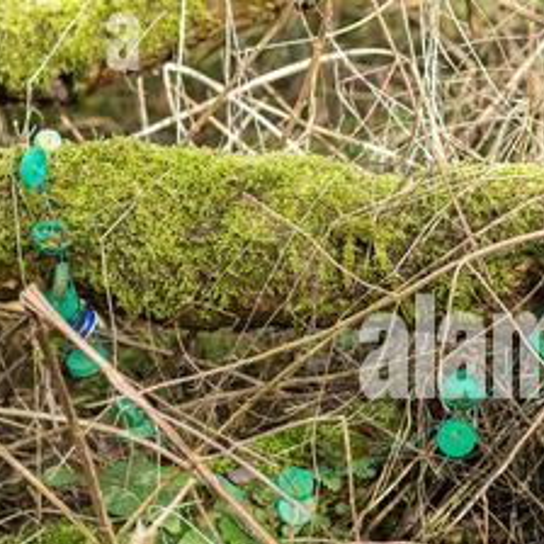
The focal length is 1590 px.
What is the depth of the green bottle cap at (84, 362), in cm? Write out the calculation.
Endpoints: (64, 356), (106, 356)
Actual size ≈ 8.4 cm
Size in pixels = 106 − 64 = 42 px
Depth = focal length × actual size / size in pixels = 1590 × 8.4 / 42 = 318.0 cm
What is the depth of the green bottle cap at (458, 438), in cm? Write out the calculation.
Endpoints: (433, 438), (477, 438)
Actual size ≈ 8.6 cm
Size in pixels = 477 − 433 = 44 px
Depth = focal length × actual size / size in pixels = 1590 × 8.6 / 44 = 310.8 cm
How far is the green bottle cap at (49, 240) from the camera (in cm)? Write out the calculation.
Endpoints: (30, 237), (67, 237)
Actual size ≈ 7.3 cm
Size in pixels = 67 − 30 = 37 px
Depth = focal length × actual size / size in pixels = 1590 × 7.3 / 37 = 313.7 cm
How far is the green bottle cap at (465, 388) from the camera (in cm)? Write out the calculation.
Endpoints: (450, 373), (474, 408)
Actual size ≈ 8.1 cm
Size in pixels = √((474 − 450)² + (408 − 373)²) = 42 px
Depth = focal length × actual size / size in pixels = 1590 × 8.1 / 42 = 306.6 cm
